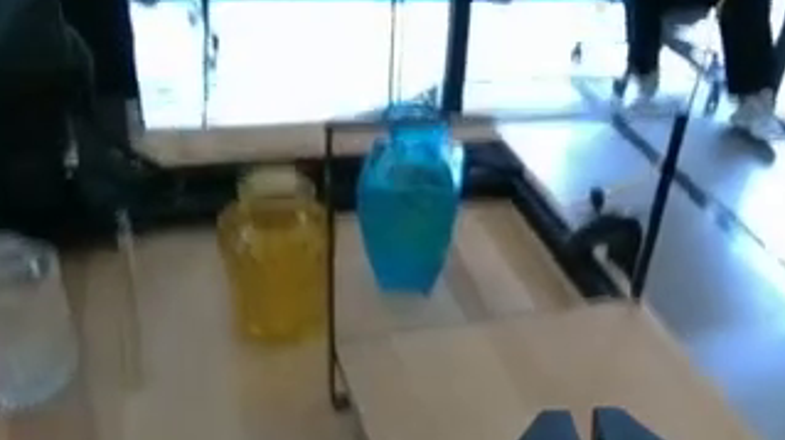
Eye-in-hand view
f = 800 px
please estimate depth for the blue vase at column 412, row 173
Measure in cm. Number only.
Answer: 52.9
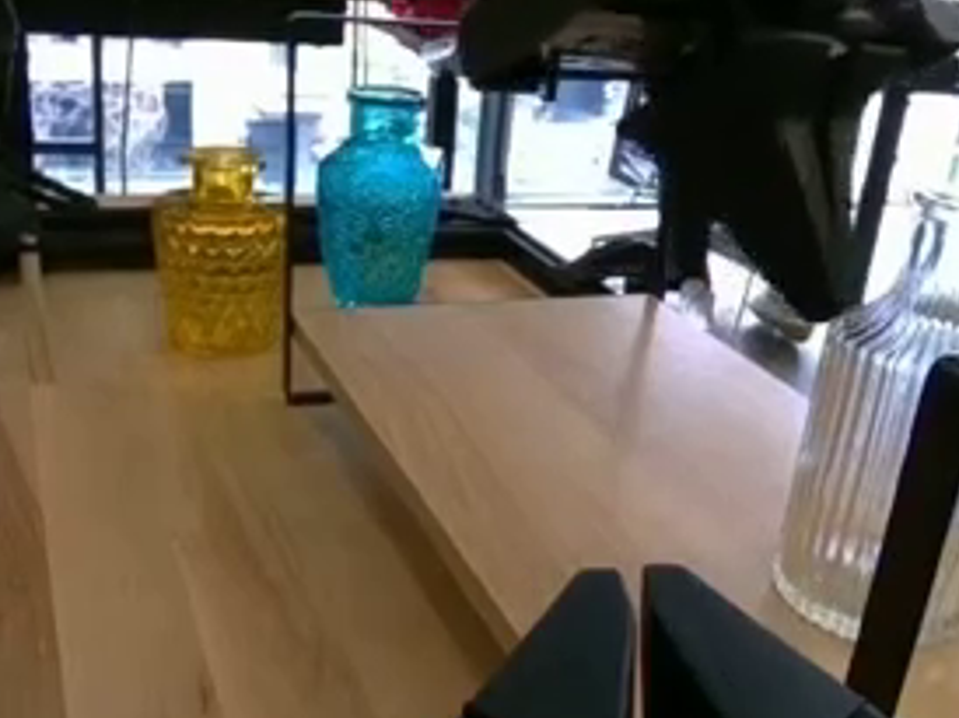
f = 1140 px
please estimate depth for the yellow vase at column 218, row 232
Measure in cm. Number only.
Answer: 58.8
